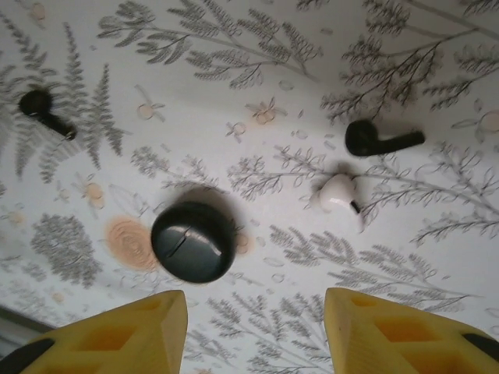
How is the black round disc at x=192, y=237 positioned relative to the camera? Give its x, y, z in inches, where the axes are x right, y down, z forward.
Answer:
-1.2, 1.0, 6.3
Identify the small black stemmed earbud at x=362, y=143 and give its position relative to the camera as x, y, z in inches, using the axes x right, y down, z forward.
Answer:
1.9, -0.7, 5.2
